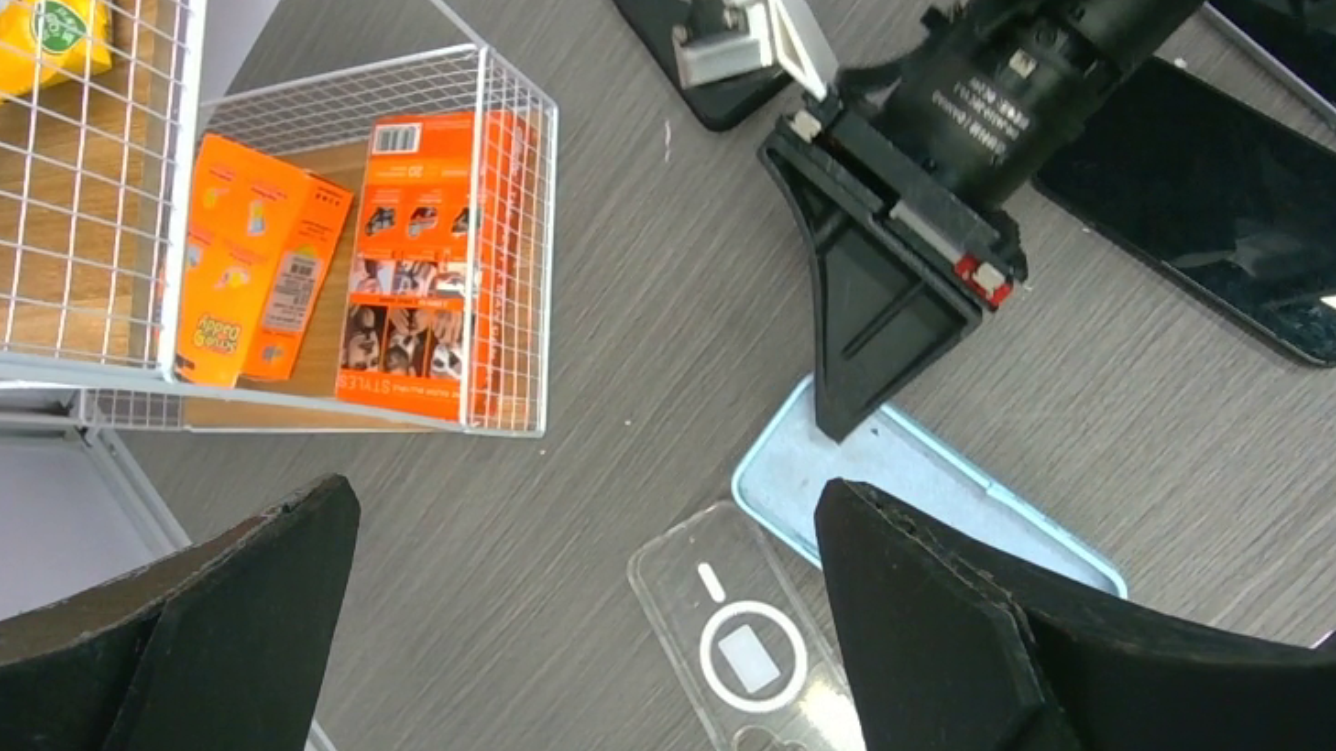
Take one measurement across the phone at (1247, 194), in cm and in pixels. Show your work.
Actual span ~ 7.4 cm
Opposite edges: (1189, 288), (1289, 129)
Span in the image = sqrt((1289 - 1189)**2 + (288 - 129)**2) = 188 px
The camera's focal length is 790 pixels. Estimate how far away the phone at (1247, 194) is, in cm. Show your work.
Distance from the camera = focal length * actual span / span in the image = 790 * 7.4 / 188 = 31.1 cm
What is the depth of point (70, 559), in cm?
57.3
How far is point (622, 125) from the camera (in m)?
0.46
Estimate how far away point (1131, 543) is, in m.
0.34
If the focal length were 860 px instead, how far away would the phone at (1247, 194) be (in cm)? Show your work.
Distance from the camera = focal length * actual span / span in the image = 860 * 7.4 / 188 = 33.9 cm
